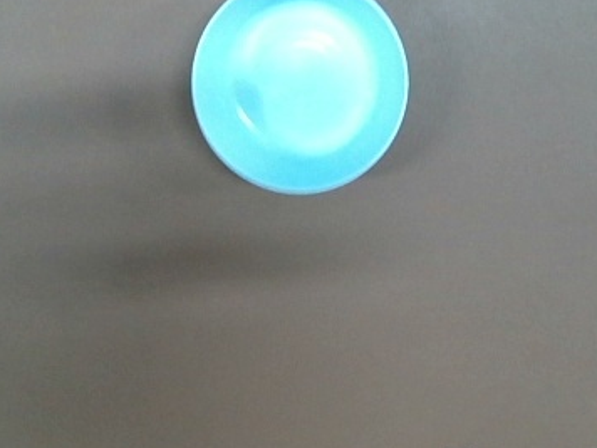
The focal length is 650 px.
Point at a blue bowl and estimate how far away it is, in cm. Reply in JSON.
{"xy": [299, 62], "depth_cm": 38.9}
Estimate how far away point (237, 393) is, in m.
0.46
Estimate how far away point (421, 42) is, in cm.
38.6
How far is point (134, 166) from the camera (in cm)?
41.4
